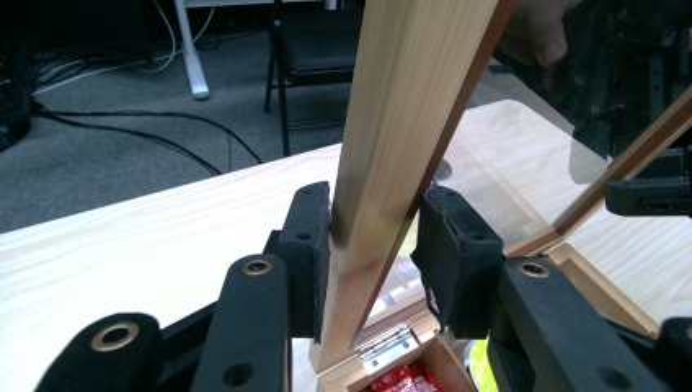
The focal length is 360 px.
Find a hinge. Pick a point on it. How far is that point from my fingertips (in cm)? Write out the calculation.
Where the fingertips would meet: pixel (376, 219), depth ≈ 11.4 cm
Hinge: pixel (395, 343), depth ≈ 21.9 cm
Ahead = object depth - fingertip depth = 21.9 - 11.4 = 10.5 cm
Right of the fingertips ≈ 2.1 cm
Down from the fingertips ≈ 8.4 cm
Distance = √(ahead² + right² + down²) = √(10.5² + 2.1² + 8.4²) = 13.6 cm
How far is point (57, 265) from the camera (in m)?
0.31
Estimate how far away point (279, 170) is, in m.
0.42
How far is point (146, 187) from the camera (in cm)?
118.5
